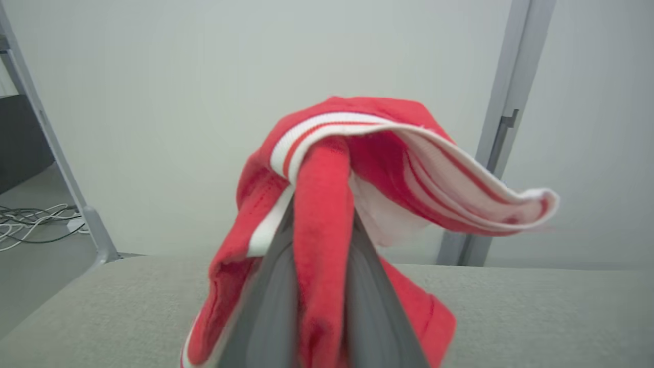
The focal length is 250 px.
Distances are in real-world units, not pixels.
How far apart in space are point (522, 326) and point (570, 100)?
43.5cm

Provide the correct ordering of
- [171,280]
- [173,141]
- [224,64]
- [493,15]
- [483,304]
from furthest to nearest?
[173,141], [224,64], [493,15], [171,280], [483,304]

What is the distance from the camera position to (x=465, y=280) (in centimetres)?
29.1

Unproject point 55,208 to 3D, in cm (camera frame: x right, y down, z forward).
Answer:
(-121.2, 14.5, 104.8)

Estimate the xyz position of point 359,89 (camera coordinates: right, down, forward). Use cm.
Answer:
(6.3, -16.2, 46.1)

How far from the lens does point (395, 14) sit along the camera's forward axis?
407mm

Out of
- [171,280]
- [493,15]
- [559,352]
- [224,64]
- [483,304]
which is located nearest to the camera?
[559,352]

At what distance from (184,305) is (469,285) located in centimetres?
31.7

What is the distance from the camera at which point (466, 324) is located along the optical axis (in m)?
0.231

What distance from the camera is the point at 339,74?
1.492 feet

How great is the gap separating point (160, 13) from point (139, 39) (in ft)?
0.233

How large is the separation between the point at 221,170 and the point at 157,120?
0.562 ft

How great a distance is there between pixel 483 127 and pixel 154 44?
0.651m

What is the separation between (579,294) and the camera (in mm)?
258

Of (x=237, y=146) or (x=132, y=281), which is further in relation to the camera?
(x=237, y=146)

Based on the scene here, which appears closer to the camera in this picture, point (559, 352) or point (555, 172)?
point (559, 352)

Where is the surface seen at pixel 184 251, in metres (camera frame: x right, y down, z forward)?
(-0.396, 0.209, 0.685)

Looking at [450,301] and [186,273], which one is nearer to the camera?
[450,301]

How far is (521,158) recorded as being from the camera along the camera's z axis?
0.488 metres

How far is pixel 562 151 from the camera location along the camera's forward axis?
0.471m

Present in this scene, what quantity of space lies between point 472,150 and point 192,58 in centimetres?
57.4

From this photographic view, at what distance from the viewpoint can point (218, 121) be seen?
51.7 cm

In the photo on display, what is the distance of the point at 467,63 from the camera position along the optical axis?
426 mm
